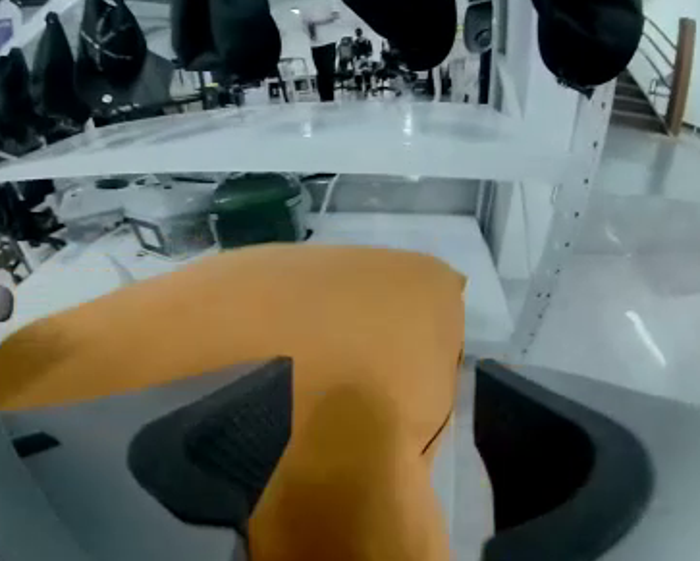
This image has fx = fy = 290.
Q: Estimate the true distance between the point at (116,155) and the point at (242,236).
A: Looks like 442 millimeters.
Q: Who's farther from the camera here, the point at (274,159) or the point at (242,236)?
A: The point at (242,236) is deeper.
Q: Do you think the point at (533,342) or the point at (432,157) is closer to the camera?
A: Looks like the point at (432,157).
Q: What's the camera depth reading for the point at (116,155)?
A: Around 517 millimeters.
Q: I'd like the distance from the camera to the point at (191,240).
A: I'd say 972 millimeters.
Q: Can you estimate how far the point at (533,342) is from the point at (191,240)?
A: Roughly 1074 millimeters in a straight line.
Q: Looking at this photo, what's the depth of the point at (359,213)?
A: Looks like 1124 millimeters.
